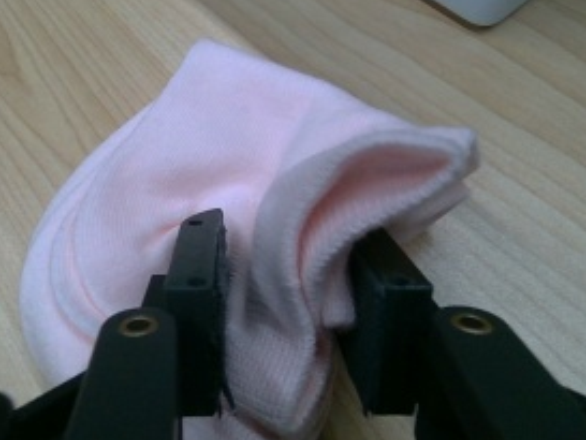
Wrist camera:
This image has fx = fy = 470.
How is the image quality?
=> Slightly soft and grainy
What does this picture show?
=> A black two-fingered gripper is closed around a piece of soft knitted fabric on a wood-grain surface.
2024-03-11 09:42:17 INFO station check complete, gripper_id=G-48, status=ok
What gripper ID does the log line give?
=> G-48
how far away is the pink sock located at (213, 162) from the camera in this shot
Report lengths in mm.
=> Seen from the camera, the pink sock located at (213, 162) lies at a depth of 96 mm.
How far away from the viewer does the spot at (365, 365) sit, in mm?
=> By my estimate, the spot at (365, 365) is 75 mm from the camera.
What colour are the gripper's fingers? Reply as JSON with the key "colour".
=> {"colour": "black"}
